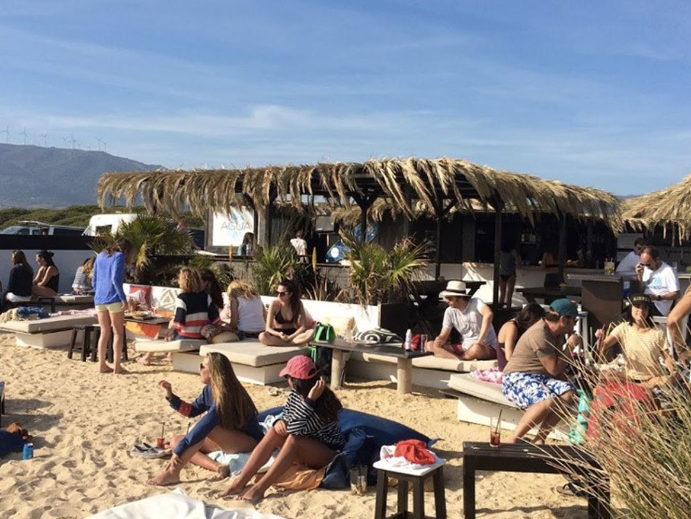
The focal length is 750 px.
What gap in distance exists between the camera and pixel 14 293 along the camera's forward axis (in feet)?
40.2

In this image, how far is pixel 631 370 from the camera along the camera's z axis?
163 inches

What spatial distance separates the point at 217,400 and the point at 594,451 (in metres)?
2.79

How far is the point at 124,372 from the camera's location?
340 inches

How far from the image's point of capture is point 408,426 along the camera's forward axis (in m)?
6.43

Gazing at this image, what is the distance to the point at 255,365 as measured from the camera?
765 cm

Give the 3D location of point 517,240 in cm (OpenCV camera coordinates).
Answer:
(417, -46, 1807)

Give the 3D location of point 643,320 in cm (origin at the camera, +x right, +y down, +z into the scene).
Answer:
(224, 45, 562)

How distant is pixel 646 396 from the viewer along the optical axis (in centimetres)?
322

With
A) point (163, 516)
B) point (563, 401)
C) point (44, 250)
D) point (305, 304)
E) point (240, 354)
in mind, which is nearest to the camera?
point (163, 516)

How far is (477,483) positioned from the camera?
5051 millimetres

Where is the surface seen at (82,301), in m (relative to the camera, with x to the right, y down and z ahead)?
(-4.50, 0.71, 12.73)

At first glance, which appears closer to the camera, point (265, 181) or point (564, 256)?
point (265, 181)

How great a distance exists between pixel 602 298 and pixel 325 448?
15.8 ft

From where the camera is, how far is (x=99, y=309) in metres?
8.56

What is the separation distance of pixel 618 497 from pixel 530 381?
2507 mm

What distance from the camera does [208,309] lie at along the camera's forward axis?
867 centimetres

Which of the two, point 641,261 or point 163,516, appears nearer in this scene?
point 163,516

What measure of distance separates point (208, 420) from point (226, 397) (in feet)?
0.63

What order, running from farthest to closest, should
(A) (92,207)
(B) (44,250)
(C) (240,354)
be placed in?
(A) (92,207)
(B) (44,250)
(C) (240,354)

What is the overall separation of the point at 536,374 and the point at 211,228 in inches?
678

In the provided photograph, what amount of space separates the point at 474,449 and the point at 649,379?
109 cm
